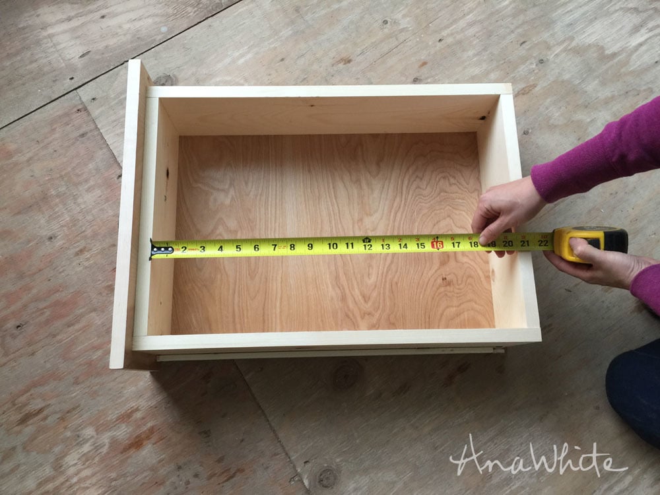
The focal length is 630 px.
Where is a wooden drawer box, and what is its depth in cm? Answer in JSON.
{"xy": [305, 198], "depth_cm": 99.2}
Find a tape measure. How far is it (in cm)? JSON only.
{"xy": [393, 243], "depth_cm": 89.3}
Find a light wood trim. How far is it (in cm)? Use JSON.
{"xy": [334, 341], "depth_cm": 81.6}
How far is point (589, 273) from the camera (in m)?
0.864
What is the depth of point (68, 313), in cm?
102.8
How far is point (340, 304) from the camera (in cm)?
95.9
